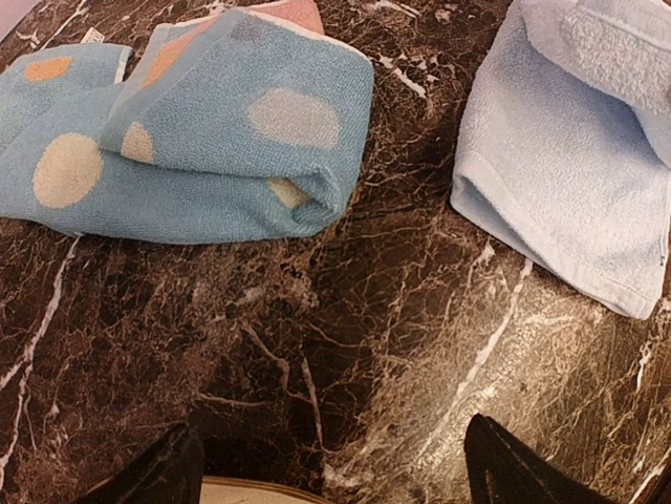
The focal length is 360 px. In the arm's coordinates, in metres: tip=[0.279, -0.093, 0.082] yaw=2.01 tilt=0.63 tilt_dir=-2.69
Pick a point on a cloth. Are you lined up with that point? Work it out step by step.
Cloth: at (232, 137)
Going straight down, the gripper lands at: (335, 398)
Offset right in the image ≈ -0.043 m
Offset up in the image ≈ 0.115 m
Image right, in the arm's axes = (cos(yaw), sin(yaw)) = (cos(2.01), sin(2.01)) = (-0.425, 0.905)
Image up, in the arm's axes = (-sin(yaw), cos(yaw)) = (-0.905, -0.425)
Move = offset right · image right + offset up · image up = -0.043 · (-0.425, 0.905) + 0.115 · (-0.905, -0.425) = (-0.086, -0.088) m
New position = tip + move = (0.279, -0.093) + (-0.086, -0.088) = (0.193, -0.181) m
Distance to move = √((-0.086)² + (-0.088)²) = 0.123 m
Lined up (within 0.02 m)? 0.123 ≥ 0.02, so no
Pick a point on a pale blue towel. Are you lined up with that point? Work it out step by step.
Pale blue towel: at (560, 172)
Going straight down, the gripper lands at: (335, 398)
Offset right in the image ≈ 0.134 m
Offset up in the image ≈ 0.115 m
Image right, in the arm's axes = (cos(yaw), sin(yaw)) = (cos(2.01), sin(2.01)) = (-0.425, 0.905)
Image up, in the arm's axes = (-sin(yaw), cos(yaw)) = (-0.905, -0.425)
Move = offset right · image right + offset up · image up = 0.134 · (-0.425, 0.905) + 0.115 · (-0.905, -0.425) = (-0.161, 0.072) m
New position = tip + move = (0.279, -0.093) + (-0.161, 0.072) = (0.118, -0.021) m
Distance to move = √((-0.161)² + 0.072²) = 0.176 m
Lined up (within 0.02 m)? 0.176 ≥ 0.02, so no
